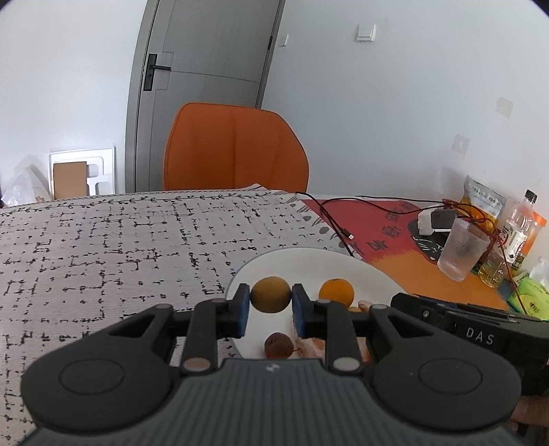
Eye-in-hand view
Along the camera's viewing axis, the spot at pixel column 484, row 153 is 529mm out.
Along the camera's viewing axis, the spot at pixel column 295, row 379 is 54mm out.
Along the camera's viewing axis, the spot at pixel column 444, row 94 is 604mm out.
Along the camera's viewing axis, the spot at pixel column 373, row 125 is 891mm out.
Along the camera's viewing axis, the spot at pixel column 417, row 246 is 484mm out.
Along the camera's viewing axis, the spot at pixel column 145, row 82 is 1189mm out.
